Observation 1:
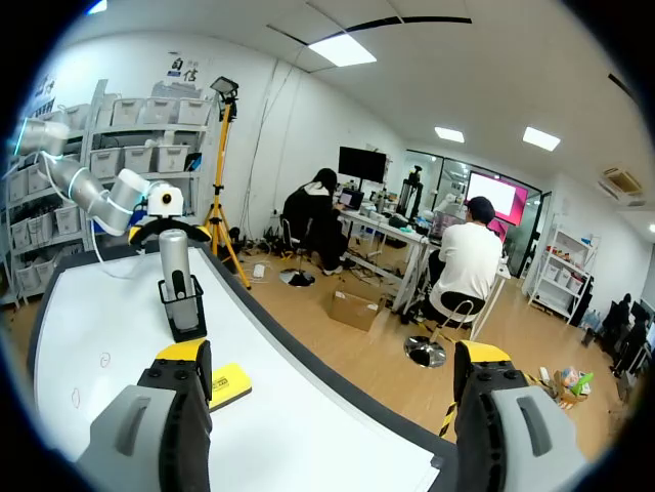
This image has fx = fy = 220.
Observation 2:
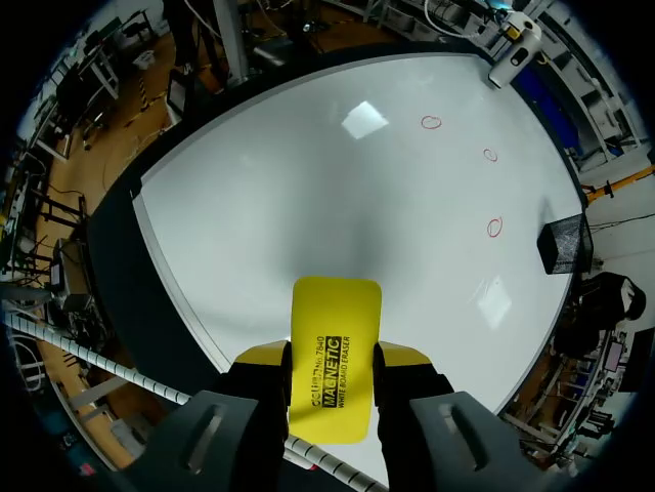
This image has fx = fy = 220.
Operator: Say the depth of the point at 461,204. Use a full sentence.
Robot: The point at 461,204 sits 222 mm from the camera.
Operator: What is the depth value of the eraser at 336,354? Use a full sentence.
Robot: Relative to the camera, the eraser at 336,354 sits at a depth of 94 mm.
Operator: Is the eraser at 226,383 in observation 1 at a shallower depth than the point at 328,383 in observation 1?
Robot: yes
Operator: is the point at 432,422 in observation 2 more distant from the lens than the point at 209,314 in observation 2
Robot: no
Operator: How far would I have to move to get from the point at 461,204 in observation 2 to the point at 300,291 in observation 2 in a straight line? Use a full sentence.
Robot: The point at 461,204 in observation 2 and the point at 300,291 in observation 2 sit about 221 mm from each other.
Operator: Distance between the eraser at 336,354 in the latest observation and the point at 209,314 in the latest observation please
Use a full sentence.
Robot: Measured in 3D, the distance from the eraser at 336,354 in the latest observation to the point at 209,314 in the latest observation is 147 mm.
